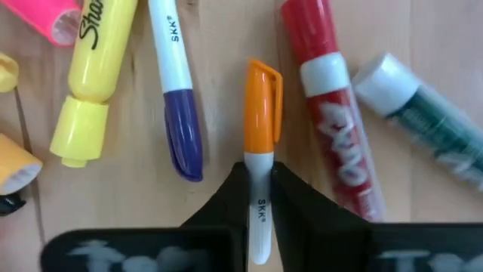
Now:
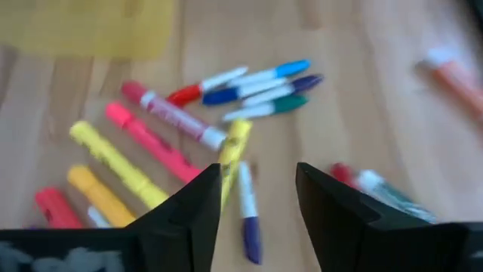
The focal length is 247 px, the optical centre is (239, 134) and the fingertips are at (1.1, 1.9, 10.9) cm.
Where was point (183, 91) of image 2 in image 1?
out of view
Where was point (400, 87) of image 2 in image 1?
out of view
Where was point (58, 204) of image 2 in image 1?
out of view
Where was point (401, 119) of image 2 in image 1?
out of view
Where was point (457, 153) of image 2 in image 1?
out of view
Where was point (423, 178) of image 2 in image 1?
out of view
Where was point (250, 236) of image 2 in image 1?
[181, 127]
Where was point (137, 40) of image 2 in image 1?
out of view
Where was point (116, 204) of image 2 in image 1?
out of view
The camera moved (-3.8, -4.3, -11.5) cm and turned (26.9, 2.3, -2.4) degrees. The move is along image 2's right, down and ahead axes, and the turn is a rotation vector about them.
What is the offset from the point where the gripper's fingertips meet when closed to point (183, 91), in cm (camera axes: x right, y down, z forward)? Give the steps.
Same point in image 1: out of view, so can't triangulate
Depth by eye ≈ 24.4 cm
Right of the camera = (x - centre x) * depth / focal length = (183 - 239) * 24.4 / 247 = -5.5 cm
Down from the camera = (y - centre y) * depth / focal length = (91 - 134) * 24.4 / 247 = -4.2 cm
Offset = (right, down, depth) - fingertips = (-5.5, -4.2, 24.4) - (1.1, 1.9, 10.9) = (-6.6, -6.1, 13.5) cm
Would closing now pinch that exact spot? no
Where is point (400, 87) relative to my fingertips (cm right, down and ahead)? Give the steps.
Same point in image 1: out of view, so can't triangulate
Depth by eye ≈ 26.1 cm
Right of the camera ≈ 17.3 cm
Down from the camera ≈ -5.1 cm
Offset = (right, down, depth) - fingertips = (17.3, -5.1, 26.1) - (1.1, 1.9, 10.9) = (16.2, -7.0, 15.2) cm
Would closing now pinch that exact spot? no
